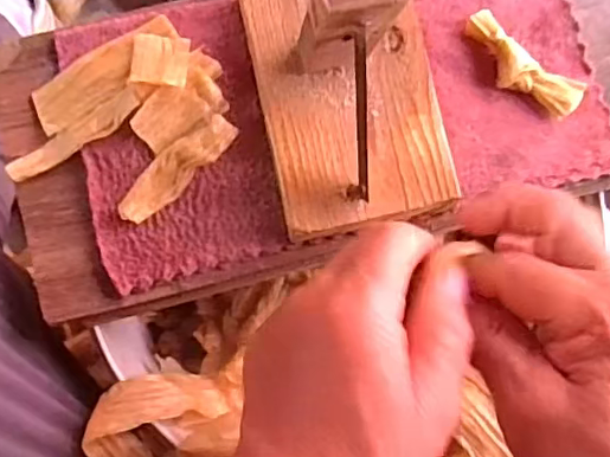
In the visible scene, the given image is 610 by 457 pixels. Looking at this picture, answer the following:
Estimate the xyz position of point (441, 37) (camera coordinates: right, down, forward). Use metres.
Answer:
(0.075, -0.105, 0.380)

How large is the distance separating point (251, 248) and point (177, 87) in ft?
0.304

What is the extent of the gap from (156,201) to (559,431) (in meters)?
0.224

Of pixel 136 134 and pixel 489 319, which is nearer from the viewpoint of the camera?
pixel 489 319

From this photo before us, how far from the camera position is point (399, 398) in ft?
0.725

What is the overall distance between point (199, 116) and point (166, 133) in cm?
2.0

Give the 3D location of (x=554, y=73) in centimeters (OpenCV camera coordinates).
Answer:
(13.8, -8.5, 38.1)

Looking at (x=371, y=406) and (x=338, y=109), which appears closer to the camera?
(x=371, y=406)

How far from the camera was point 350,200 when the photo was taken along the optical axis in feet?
1.152

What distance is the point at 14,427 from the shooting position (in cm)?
34.2

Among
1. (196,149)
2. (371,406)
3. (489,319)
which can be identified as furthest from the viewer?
(196,149)

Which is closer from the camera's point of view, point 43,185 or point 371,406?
point 371,406

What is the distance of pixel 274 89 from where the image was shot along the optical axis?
358mm

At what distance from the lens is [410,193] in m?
0.353

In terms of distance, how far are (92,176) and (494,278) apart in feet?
0.705

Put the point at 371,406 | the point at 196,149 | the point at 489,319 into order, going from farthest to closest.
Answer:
1. the point at 196,149
2. the point at 489,319
3. the point at 371,406

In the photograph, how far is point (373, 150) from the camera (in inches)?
14.01

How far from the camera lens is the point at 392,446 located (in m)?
0.218

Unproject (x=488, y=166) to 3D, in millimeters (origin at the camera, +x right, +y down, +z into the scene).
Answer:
(99, -34, 372)

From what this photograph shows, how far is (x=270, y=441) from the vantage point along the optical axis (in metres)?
0.230

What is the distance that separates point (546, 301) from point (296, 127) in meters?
0.164

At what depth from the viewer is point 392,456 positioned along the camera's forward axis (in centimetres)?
21.8

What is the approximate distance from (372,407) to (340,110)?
0.601ft
